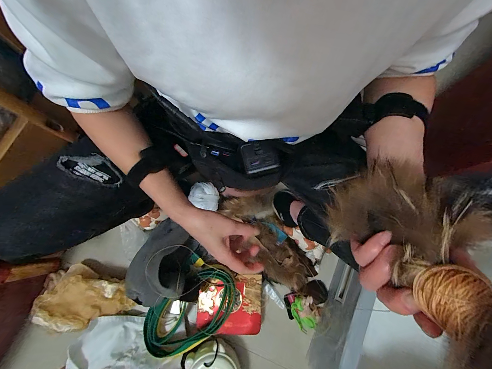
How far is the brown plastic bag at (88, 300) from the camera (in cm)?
57.9
